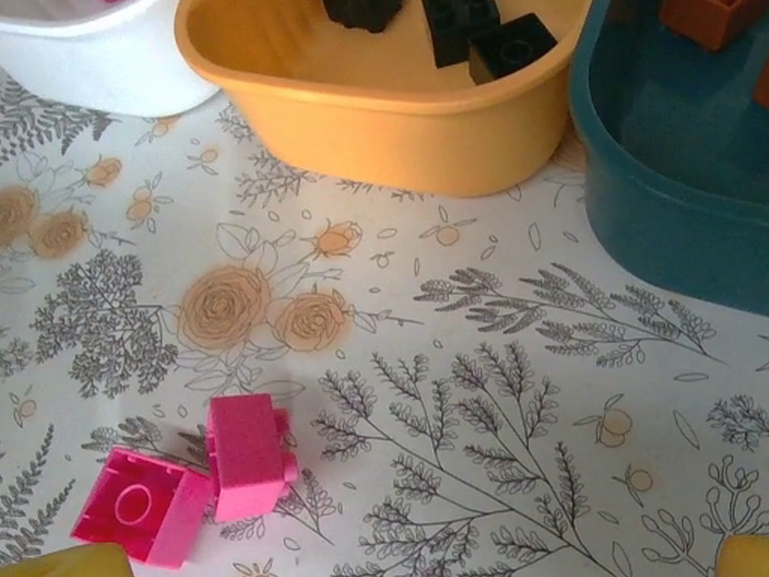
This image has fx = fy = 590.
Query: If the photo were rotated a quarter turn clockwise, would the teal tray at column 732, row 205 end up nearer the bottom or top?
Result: bottom
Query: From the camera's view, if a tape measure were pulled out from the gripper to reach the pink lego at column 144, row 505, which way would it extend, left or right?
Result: left
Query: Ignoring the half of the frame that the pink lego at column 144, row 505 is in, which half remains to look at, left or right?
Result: right
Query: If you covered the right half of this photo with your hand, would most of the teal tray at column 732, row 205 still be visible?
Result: no
